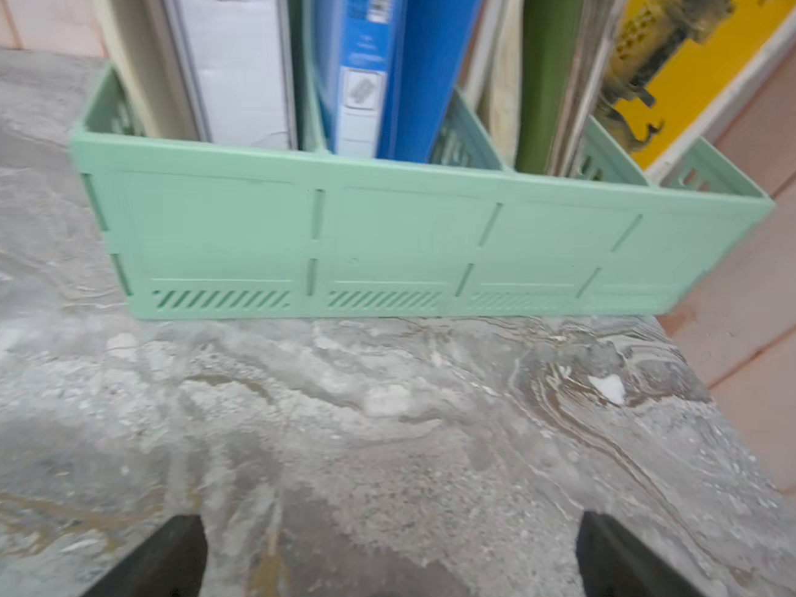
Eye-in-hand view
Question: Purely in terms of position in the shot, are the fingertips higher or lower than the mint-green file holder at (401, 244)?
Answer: lower

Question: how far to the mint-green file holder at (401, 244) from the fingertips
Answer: 11.9 cm

